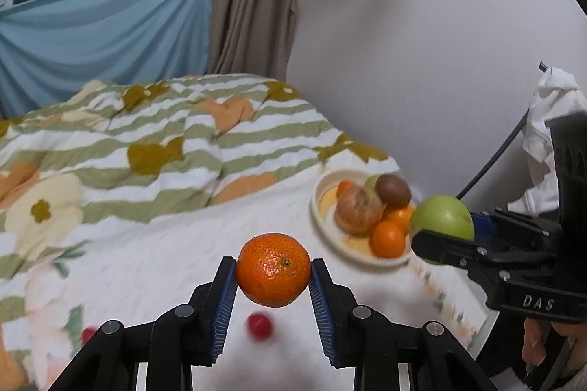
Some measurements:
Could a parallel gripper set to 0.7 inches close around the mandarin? No
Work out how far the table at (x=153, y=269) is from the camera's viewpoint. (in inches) Approximately 11.3 inches.
